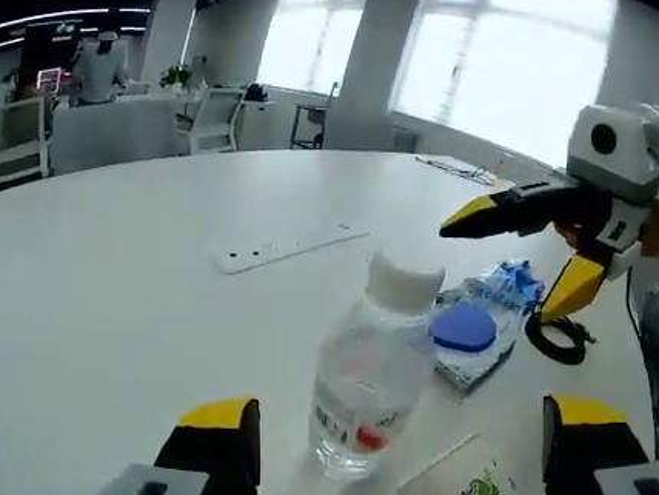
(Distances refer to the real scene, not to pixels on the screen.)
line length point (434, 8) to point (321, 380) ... 3.26 m
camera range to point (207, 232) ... 0.50 m
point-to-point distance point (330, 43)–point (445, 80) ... 1.56 m
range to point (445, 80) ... 2.42 m
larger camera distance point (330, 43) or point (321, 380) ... point (330, 43)
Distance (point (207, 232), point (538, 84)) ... 2.55 m
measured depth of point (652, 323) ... 1.04 m
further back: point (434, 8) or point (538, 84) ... point (434, 8)
